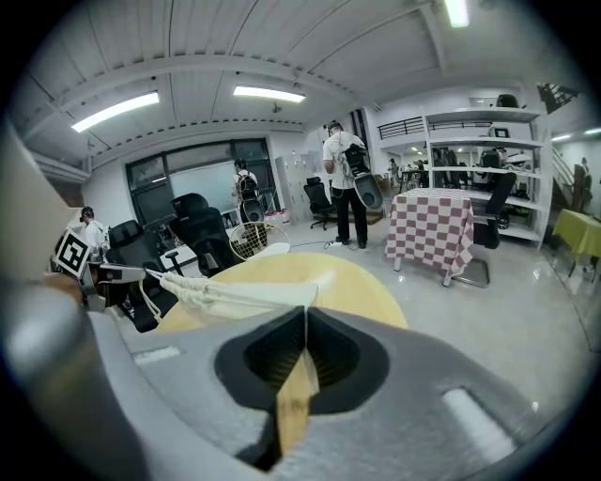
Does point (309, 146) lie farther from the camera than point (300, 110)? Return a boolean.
true
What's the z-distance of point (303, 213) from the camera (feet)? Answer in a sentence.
The range from the camera to point (303, 213) is 12.9 feet.
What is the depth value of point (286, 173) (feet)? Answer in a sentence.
Seen from the camera, point (286, 173) lies at a depth of 11.3 feet.
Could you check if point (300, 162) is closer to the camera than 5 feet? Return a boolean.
false
